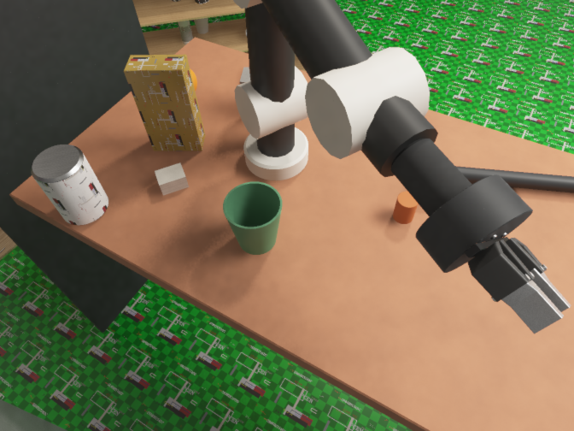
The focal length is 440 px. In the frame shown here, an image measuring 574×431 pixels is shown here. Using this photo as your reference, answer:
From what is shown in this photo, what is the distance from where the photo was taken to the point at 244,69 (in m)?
0.90

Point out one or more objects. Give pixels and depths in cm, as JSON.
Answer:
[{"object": "can", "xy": [70, 184], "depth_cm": 60.3}, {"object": "cup", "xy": [254, 212], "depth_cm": 64.7}, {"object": "box", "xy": [166, 101], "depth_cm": 67.9}, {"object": "cylinder", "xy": [405, 208], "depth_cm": 63.2}]

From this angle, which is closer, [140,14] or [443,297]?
[443,297]

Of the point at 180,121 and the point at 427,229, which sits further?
the point at 180,121

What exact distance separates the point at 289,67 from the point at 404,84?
0.716ft

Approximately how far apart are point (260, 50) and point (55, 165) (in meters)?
0.33

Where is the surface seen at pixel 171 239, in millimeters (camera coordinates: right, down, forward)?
(-176, 35, 657)

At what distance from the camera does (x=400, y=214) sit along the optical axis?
647 millimetres

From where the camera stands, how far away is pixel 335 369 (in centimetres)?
53.7

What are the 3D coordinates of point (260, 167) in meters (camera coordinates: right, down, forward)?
(-0.042, -0.077, 0.697)

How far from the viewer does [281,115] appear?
0.62 metres

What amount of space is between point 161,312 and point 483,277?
1308 millimetres

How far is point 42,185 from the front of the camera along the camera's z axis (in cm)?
60.0

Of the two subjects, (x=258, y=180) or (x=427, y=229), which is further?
(x=258, y=180)

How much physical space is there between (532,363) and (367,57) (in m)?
0.41

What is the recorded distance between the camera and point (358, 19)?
2.52 metres

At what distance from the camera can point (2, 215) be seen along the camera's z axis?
3.042ft

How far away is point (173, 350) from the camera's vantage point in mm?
1392
